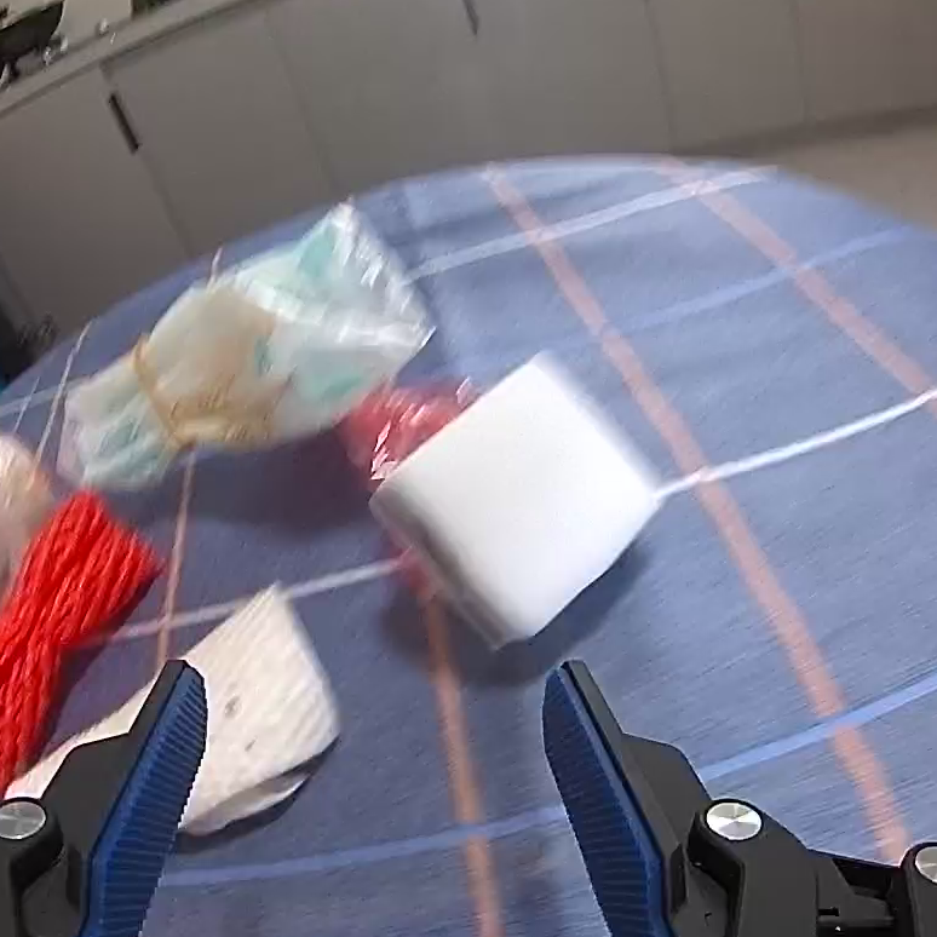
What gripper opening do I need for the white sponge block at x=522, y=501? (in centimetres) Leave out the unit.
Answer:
6.3
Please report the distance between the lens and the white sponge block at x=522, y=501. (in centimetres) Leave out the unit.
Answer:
18.0
